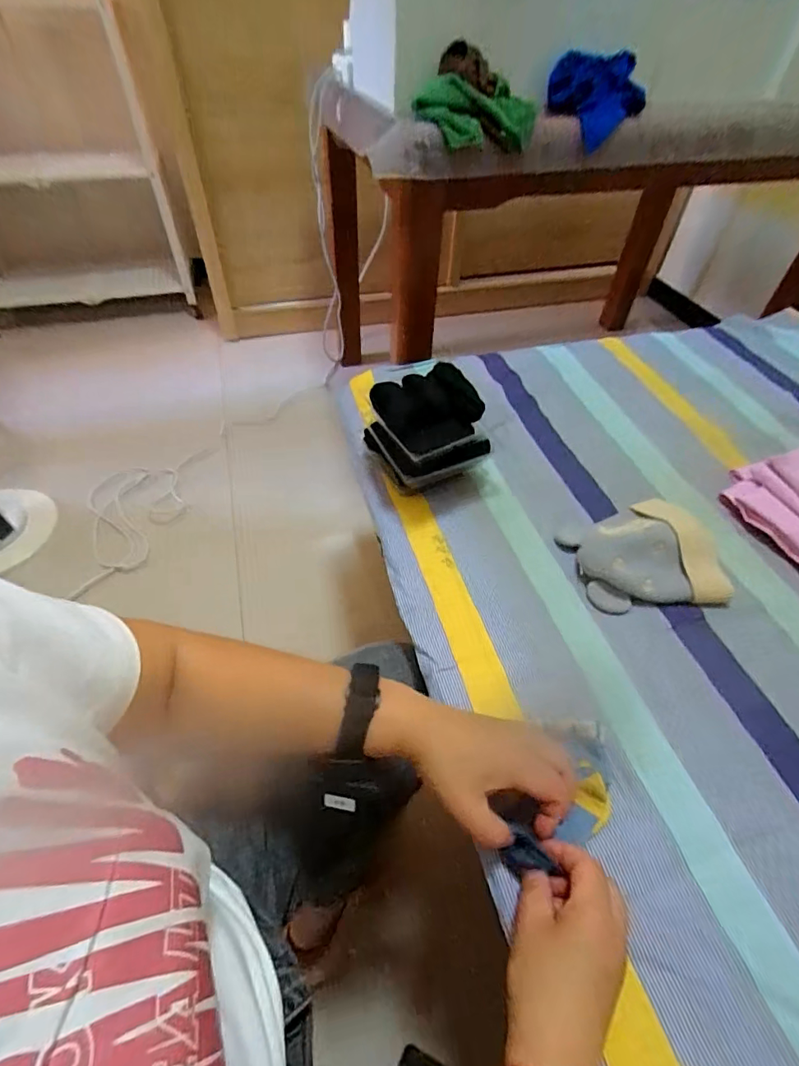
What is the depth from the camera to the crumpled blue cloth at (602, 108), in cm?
78.7
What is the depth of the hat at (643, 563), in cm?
54.3
